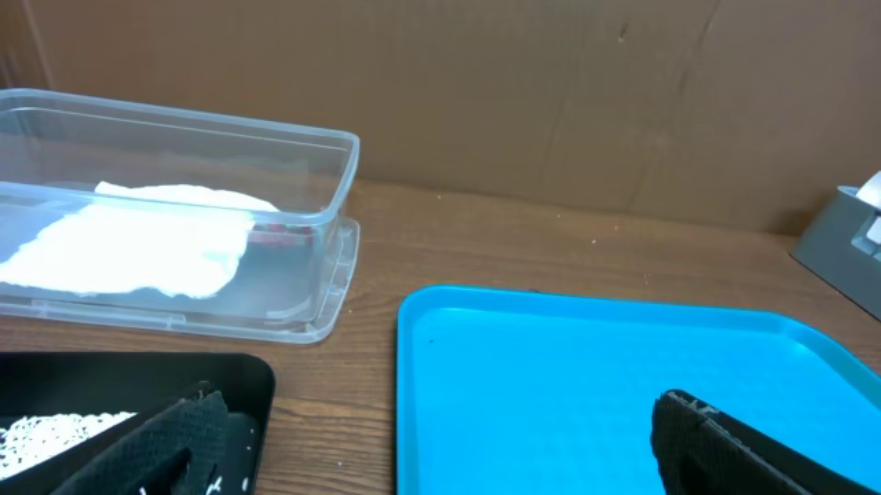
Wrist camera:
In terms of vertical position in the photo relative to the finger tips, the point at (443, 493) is further down.
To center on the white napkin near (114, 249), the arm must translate left.
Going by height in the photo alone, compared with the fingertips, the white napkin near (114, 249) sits higher.
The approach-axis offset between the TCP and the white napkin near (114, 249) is 8 in.
